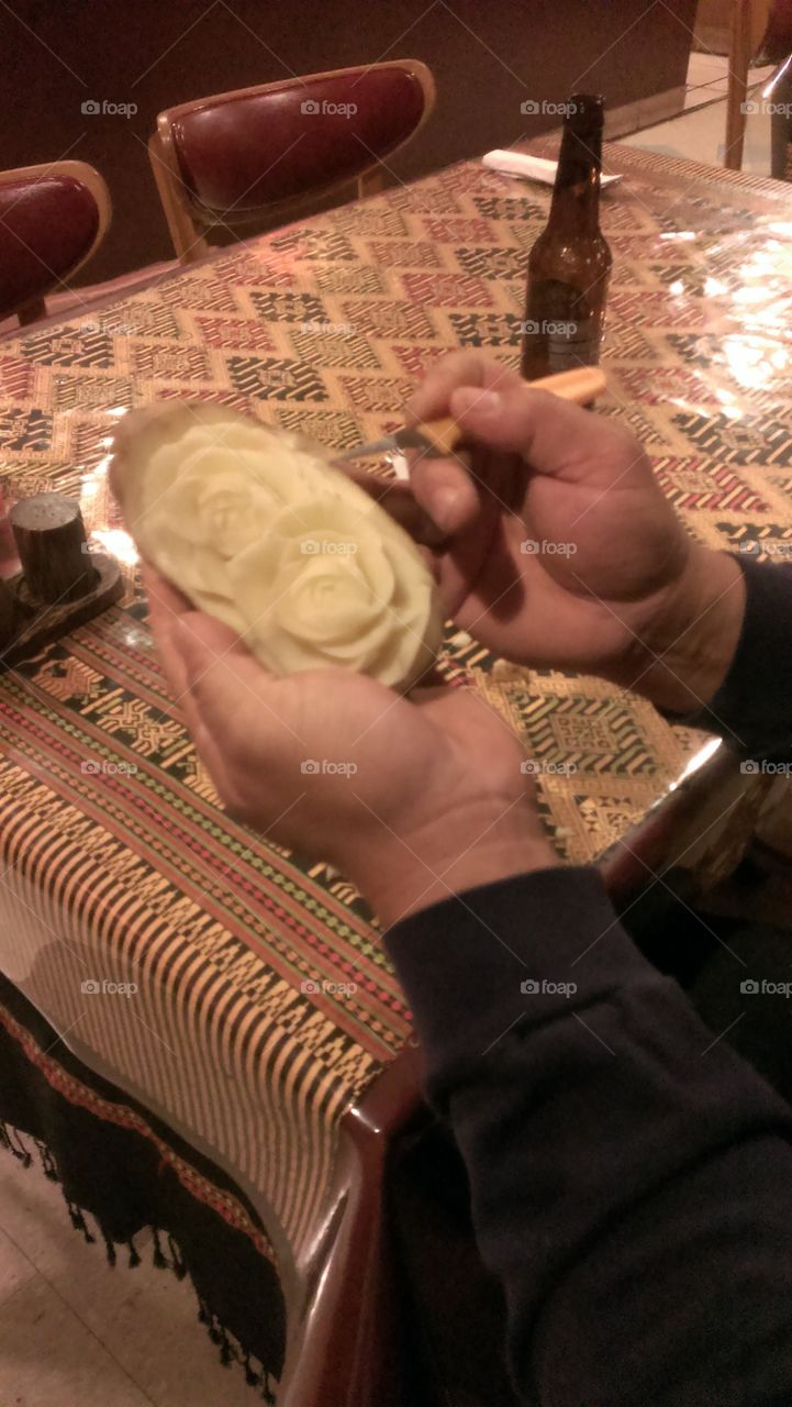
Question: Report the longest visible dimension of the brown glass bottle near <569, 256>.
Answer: My estimate is 0.7 ft.

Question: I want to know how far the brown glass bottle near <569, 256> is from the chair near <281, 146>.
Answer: About 1.6 ft.

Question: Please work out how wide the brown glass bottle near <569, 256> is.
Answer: roughly 0.2 ft

